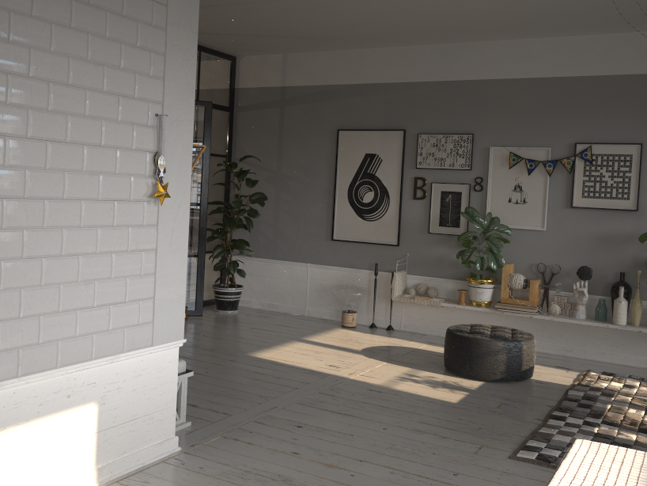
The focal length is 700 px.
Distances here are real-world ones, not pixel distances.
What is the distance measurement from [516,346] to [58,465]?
3.57 metres

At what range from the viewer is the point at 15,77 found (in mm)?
2696

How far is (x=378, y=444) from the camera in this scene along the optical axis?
401 cm

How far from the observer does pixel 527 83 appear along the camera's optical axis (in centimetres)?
672

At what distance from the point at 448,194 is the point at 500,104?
1.02m

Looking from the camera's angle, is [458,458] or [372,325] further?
[372,325]

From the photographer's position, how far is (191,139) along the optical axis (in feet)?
11.9

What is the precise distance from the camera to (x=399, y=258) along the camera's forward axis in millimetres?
7450

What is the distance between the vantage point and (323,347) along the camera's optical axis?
6446mm

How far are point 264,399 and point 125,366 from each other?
1541 mm

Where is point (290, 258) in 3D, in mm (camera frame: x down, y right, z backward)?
(177, -380, -8130)

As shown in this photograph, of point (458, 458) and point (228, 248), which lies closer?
point (458, 458)

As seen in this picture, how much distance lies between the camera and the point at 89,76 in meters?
3.01

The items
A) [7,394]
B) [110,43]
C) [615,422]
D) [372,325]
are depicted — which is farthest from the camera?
[372,325]

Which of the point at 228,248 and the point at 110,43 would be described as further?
the point at 228,248

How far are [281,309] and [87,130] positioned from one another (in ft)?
17.6

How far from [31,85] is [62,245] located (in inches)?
26.5

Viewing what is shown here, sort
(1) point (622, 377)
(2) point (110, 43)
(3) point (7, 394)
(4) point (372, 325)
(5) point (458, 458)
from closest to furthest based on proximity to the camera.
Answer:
(3) point (7, 394) < (2) point (110, 43) < (5) point (458, 458) < (1) point (622, 377) < (4) point (372, 325)

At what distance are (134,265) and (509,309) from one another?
422 centimetres

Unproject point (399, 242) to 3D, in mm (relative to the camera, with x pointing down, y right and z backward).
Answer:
(-6, 812, -7444)

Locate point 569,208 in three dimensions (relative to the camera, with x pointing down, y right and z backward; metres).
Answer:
(-0.33, 2.31, -6.58)

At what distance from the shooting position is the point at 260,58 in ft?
27.0

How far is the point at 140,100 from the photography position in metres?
3.28
